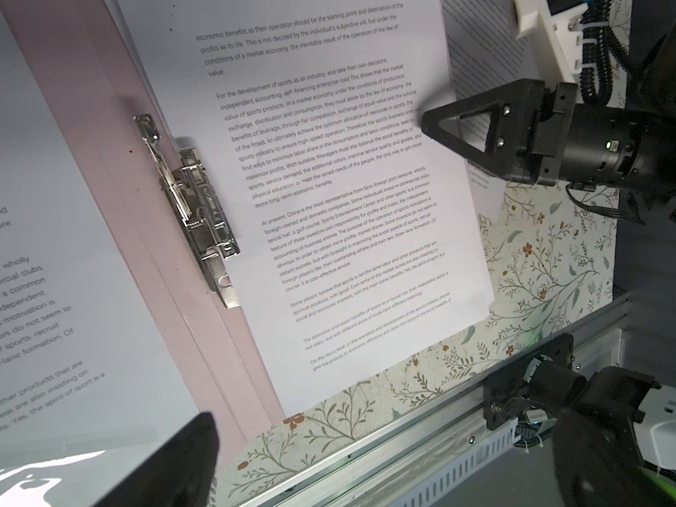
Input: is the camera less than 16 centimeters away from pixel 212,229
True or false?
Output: False
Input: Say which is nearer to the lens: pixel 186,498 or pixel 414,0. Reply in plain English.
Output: Pixel 186,498, I think.
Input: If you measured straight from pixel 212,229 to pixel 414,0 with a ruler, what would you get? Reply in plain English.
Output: It comes to 25.9 centimeters.
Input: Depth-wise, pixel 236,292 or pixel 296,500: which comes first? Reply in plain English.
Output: Pixel 236,292, it seems.
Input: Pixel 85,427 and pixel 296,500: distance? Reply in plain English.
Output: It's about 18.3 centimeters.
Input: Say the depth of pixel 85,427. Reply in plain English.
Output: The depth is 24.8 centimeters.
